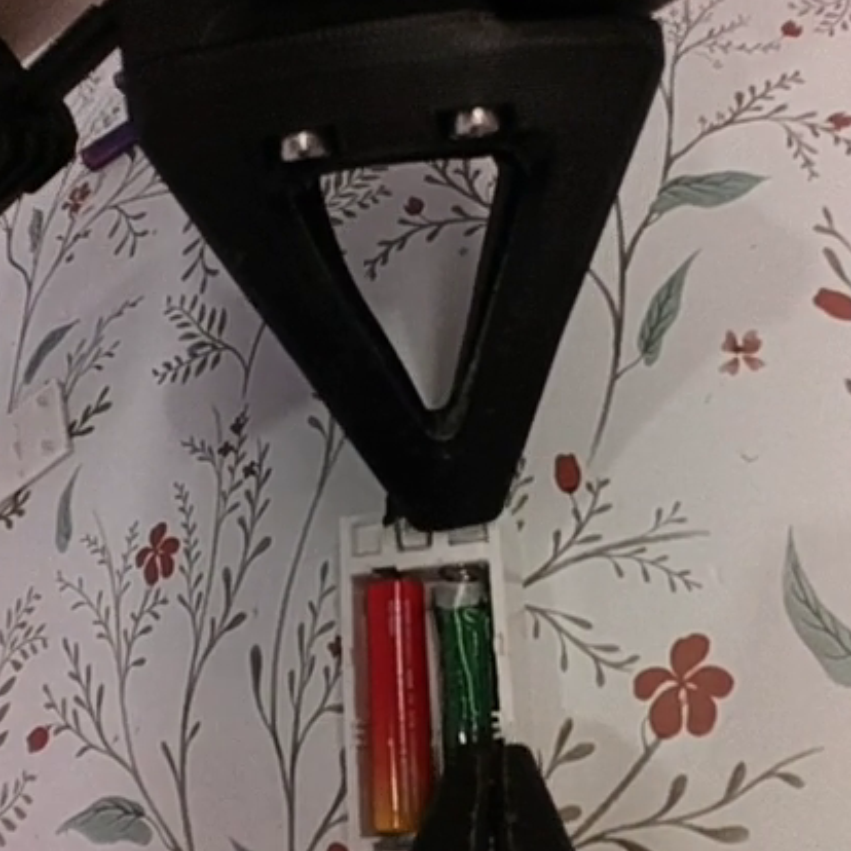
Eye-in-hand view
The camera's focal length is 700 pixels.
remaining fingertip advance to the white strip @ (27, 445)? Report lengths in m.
0.097
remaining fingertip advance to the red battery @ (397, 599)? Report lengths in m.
0.027
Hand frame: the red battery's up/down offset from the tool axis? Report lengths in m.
up by 0.011
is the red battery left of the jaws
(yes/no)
yes
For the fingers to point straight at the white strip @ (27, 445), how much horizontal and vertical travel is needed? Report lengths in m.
left by 0.140, then up by 0.002
